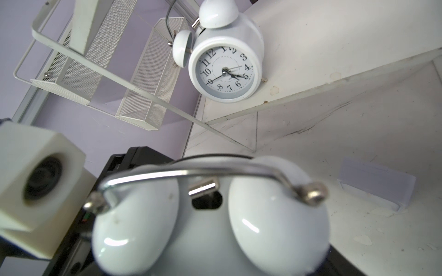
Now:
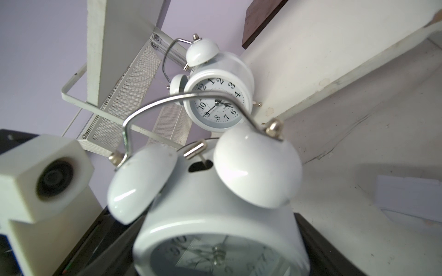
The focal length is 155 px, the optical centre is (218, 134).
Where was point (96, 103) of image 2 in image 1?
[82, 51]
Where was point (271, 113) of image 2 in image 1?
[276, 93]
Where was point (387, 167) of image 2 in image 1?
[351, 149]
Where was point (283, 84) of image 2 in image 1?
[293, 64]
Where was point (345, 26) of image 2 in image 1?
[370, 18]
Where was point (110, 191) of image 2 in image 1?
moved
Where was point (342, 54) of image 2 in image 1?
[359, 51]
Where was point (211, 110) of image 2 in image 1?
[216, 79]
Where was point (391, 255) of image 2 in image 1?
[334, 210]
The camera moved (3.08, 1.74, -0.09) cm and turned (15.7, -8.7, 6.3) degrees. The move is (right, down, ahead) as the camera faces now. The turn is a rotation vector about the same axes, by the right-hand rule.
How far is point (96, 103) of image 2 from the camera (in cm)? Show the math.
In image 1: (82, 51)
Lens distortion: small, but non-square pixels can throw off triangulation
Estimated depth ≈ 17.7 cm
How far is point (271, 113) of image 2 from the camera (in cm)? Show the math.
In image 1: (276, 93)
Lens distortion: small
Without the rotation = (276, 93) rotated by (-15.7, 8.7, -6.3) degrees = (299, 128)
Parallax in x = 299 - 271 = 28 px
Pixels from centre = 299 - 218 = 81 px
Depth = (focal length × move right - pixels from centre × move ahead) / parallax = (155 × 3.08 - 81 × (-0.09)) / 28 = (477.4 - (-7.29)) / 28 = 484.69 / 28 = 17.3 cm
